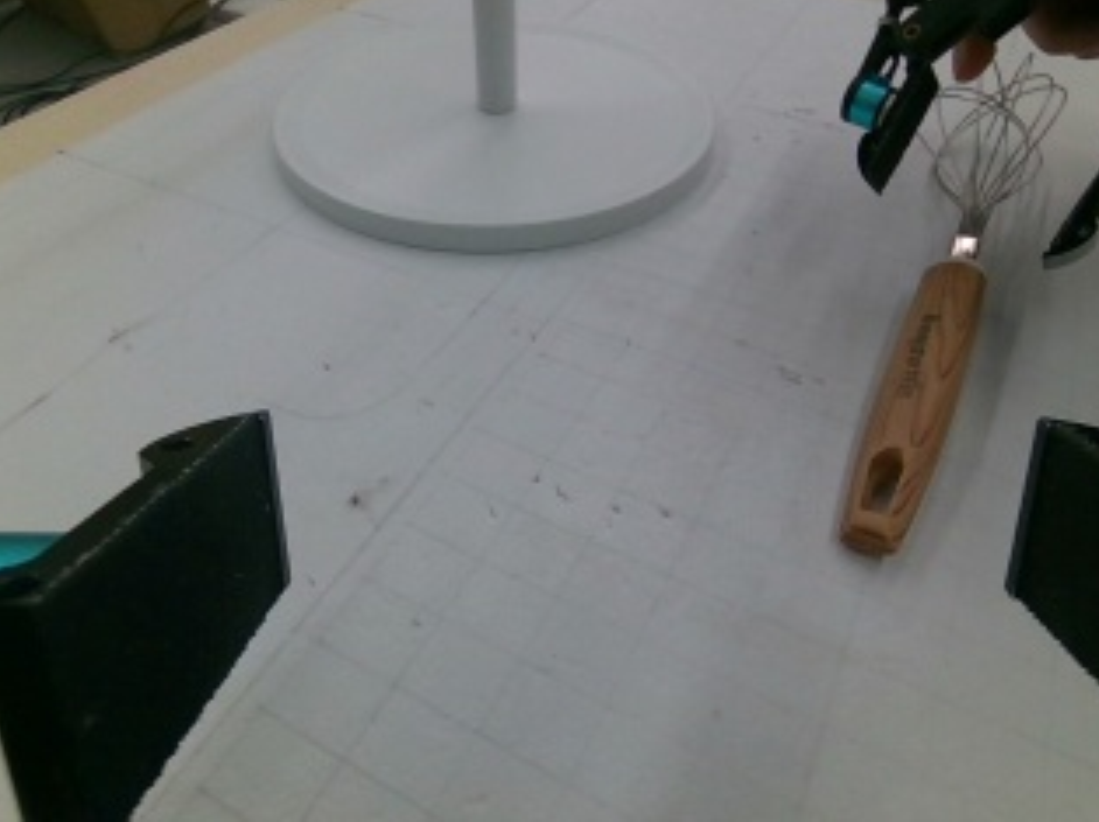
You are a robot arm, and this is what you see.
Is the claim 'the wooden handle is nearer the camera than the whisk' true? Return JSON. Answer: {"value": "yes"}
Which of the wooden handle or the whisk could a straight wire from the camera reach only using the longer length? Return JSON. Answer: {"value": "the whisk"}
